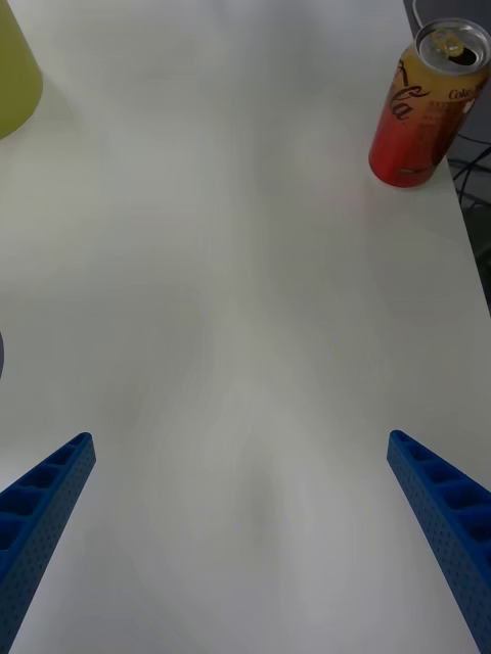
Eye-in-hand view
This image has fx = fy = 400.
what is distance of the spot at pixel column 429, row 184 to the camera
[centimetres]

37.9 cm

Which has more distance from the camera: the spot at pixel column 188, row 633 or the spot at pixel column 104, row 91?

The spot at pixel column 104, row 91

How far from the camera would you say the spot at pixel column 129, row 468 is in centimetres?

32.5 cm

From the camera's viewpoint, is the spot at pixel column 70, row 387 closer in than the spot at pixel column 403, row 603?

No

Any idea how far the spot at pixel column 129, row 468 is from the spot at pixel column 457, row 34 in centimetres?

39.9 cm

